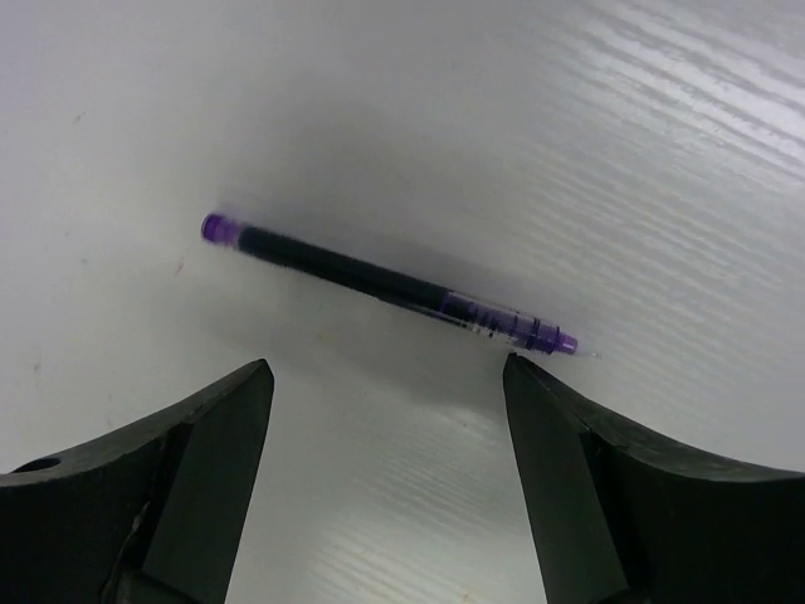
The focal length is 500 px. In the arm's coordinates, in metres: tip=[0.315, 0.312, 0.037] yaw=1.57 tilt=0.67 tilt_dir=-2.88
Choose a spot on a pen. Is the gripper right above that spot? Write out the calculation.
Pen: at (395, 288)
Going straight down, the gripper lands at: (394, 360)
Error right in the picture ≈ 0.002 m
Error up in the picture ≈ 0.024 m
Picture right, in the arm's axes = (cos(yaw), sin(yaw)) = (cos(1.57), sin(1.57)) = (0.001, 1.000)
Picture up, in the arm's axes = (-sin(yaw), cos(yaw)) = (-1.000, 0.001)
Move = error right · picture right + error up · picture up = 0.002 · (0.001, 1.000) + 0.024 · (-1.000, 0.001) = (-0.024, 0.002) m
New position = tip + move = (0.315, 0.312) + (-0.024, 0.002) = (0.291, 0.314) m
Distance to move = √((-0.024)² + 0.002²) = 0.024 m
Lined up (within 0.02 m)? 0.024 ≥ 0.02, so no
